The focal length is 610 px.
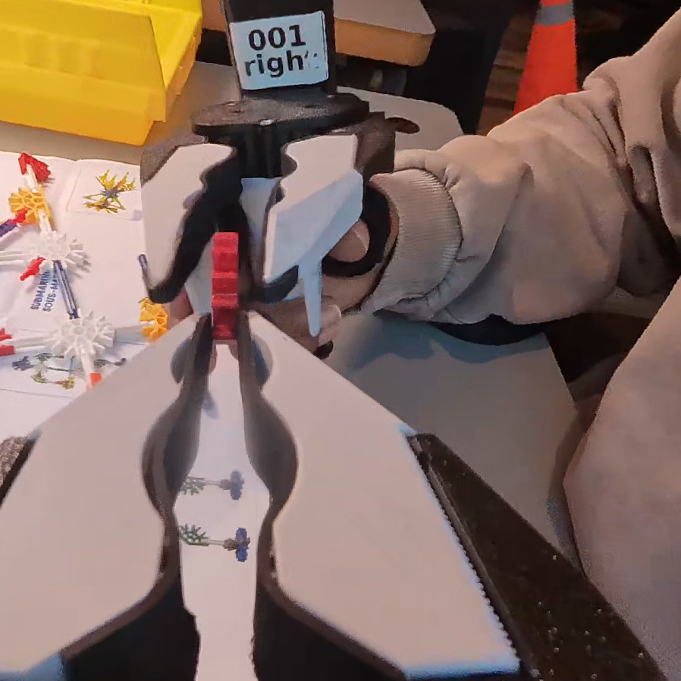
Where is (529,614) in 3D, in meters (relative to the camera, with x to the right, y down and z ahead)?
(0.021, 0.032, 0.073)

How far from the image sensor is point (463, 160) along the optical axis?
36.9 cm

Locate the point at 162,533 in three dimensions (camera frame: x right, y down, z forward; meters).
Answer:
(-0.023, 0.025, 0.075)

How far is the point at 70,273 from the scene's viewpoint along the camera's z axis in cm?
35.8

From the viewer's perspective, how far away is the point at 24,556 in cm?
6.8

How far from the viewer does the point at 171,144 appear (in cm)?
24.0

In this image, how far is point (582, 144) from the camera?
1.336ft

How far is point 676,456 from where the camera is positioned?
28.6 cm

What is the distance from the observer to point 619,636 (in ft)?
0.236

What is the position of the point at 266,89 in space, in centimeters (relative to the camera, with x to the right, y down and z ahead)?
(-3.6, -11.2, 28.1)

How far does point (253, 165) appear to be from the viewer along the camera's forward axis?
0.822 feet

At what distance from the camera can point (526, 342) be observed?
42.2 centimetres
